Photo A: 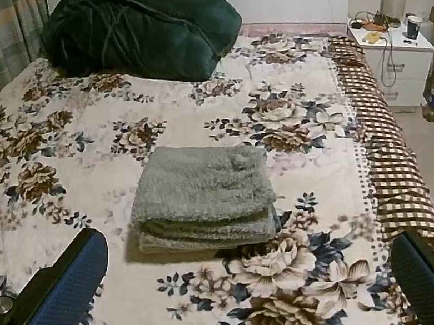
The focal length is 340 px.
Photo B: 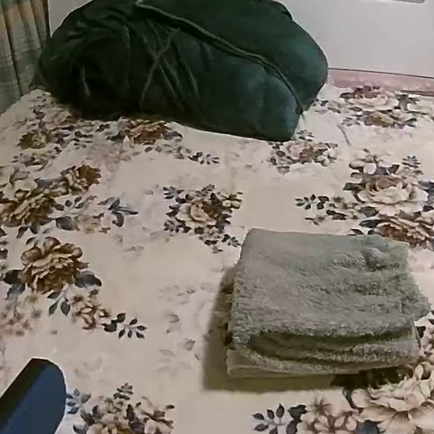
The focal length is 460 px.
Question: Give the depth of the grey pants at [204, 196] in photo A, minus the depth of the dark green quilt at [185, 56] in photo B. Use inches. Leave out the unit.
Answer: -24.0

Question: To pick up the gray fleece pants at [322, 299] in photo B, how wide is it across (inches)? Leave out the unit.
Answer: 12.0

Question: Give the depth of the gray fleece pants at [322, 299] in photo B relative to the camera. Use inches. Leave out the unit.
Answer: 27.0

